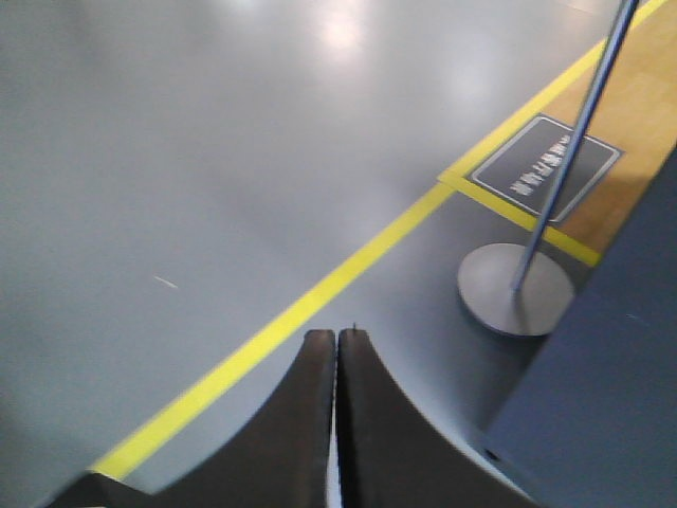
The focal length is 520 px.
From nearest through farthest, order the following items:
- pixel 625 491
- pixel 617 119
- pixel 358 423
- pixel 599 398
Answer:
pixel 358 423, pixel 599 398, pixel 625 491, pixel 617 119

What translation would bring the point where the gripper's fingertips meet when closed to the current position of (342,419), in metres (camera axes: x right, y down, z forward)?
(0.001, 0.005, -0.020)

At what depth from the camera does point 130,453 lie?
1016 millimetres

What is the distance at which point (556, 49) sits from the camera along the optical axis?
2.074 meters

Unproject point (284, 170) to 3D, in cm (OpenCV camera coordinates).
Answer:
(-16.1, -20.3, 157.0)

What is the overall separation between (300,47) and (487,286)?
1261mm

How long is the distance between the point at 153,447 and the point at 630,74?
2.000m

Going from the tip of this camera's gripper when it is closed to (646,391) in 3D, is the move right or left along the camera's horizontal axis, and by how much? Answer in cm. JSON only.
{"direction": "right", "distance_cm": 37.4}

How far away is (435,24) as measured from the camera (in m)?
2.182

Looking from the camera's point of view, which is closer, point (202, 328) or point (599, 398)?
point (599, 398)

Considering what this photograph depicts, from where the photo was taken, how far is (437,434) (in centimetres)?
7.6

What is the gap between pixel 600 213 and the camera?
1484mm

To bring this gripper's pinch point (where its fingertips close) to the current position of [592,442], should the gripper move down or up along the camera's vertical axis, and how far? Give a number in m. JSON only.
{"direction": "down", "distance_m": 0.268}

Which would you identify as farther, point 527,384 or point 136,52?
point 136,52

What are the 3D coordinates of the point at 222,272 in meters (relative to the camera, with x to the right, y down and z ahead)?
(-0.288, 0.086, 1.312)

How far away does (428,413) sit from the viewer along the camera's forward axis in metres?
1.092

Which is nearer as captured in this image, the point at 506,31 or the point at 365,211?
the point at 365,211

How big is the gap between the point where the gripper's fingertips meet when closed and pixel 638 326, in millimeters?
583

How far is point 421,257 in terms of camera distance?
1363 millimetres

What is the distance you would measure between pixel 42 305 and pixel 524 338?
111.5cm

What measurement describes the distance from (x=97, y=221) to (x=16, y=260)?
0.691 ft

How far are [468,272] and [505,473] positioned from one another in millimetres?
466

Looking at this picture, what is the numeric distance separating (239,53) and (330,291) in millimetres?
1149

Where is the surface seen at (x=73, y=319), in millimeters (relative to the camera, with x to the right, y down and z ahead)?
(-606, 186, 1210)

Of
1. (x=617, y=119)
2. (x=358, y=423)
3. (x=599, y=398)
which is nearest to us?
(x=358, y=423)

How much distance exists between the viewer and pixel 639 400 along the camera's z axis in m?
0.655

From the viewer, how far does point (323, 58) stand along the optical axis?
198.8 cm
